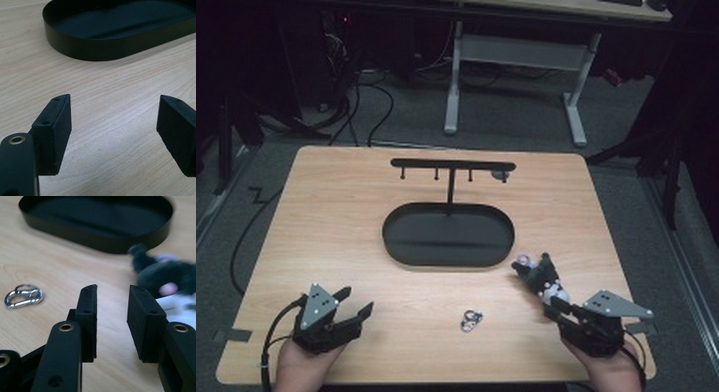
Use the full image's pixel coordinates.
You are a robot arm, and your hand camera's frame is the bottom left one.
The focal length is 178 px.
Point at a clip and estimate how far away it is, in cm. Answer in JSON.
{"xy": [24, 296], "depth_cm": 21.9}
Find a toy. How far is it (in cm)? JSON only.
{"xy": [178, 283], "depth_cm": 15.2}
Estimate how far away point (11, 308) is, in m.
0.216
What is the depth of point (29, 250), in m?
0.290
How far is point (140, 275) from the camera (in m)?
0.172
